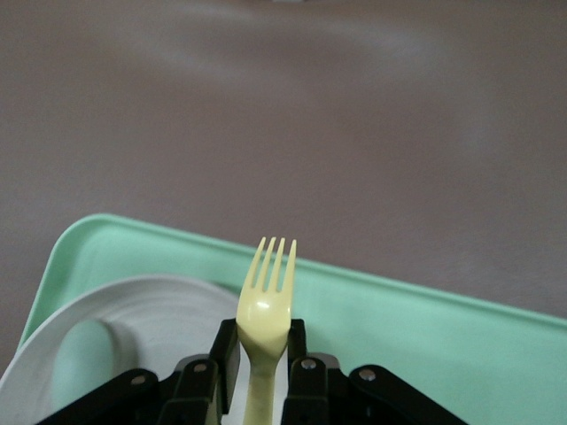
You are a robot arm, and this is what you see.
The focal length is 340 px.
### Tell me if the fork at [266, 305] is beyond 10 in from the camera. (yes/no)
no

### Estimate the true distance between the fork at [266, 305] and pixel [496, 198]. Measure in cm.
16.2

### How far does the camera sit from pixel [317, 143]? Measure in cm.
23.5

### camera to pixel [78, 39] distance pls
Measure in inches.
11.0

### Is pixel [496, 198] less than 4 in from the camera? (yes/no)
no

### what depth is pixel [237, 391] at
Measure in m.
0.202

